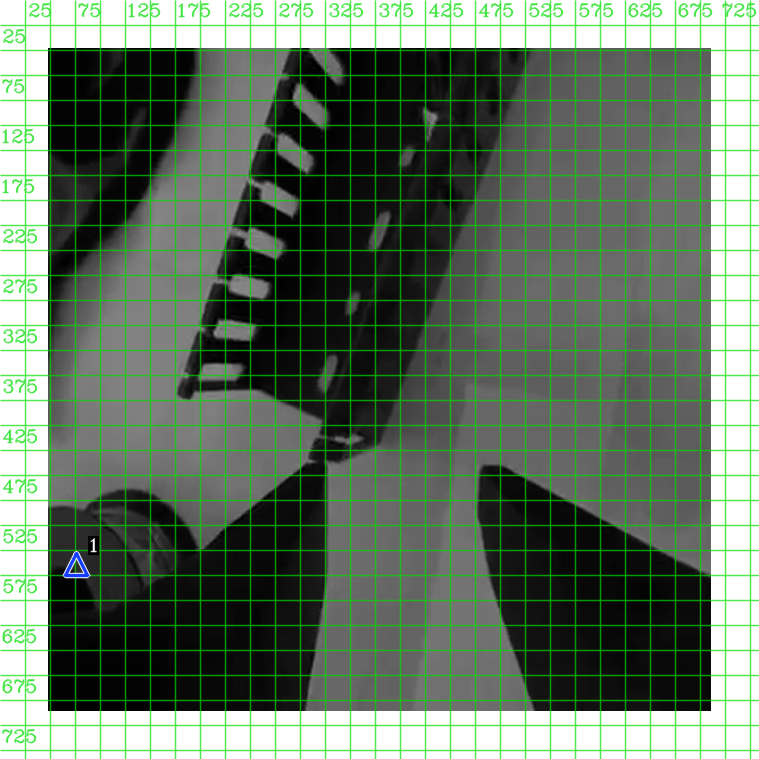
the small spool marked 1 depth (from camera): 20.4 cm.
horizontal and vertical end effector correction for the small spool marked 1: Left: 10.7 cm / down: 7.3 cm.
